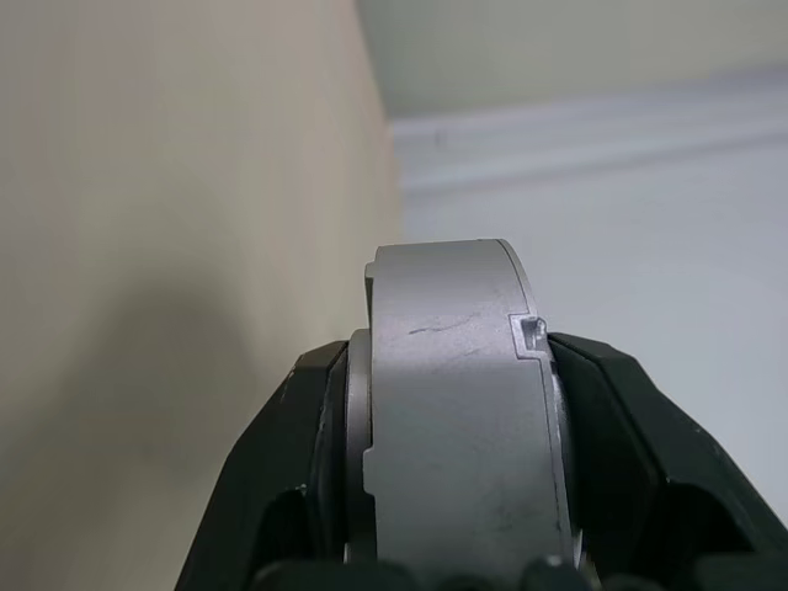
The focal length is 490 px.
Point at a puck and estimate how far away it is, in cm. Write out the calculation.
Location: (456, 468)
Opposite edges: (371, 426), (560, 403)
Apparent size = √((560 - 371)² + (426 - 403)²) = 190 px
Real size ≈ 2.9 cm
Distance = focal length · real size / apparent size = 490 · 2.9 / 190 = 7.5 cm
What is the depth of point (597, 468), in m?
0.068
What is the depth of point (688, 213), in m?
0.830
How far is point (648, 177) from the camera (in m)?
0.857
